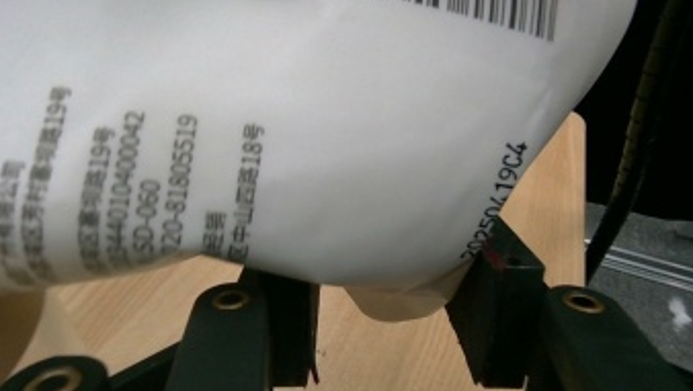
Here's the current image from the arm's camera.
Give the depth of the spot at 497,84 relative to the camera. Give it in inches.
2.4
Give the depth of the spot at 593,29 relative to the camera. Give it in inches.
2.5
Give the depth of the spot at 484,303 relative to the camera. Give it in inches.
3.0
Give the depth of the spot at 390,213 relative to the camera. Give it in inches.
2.5
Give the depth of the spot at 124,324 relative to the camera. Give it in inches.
7.4
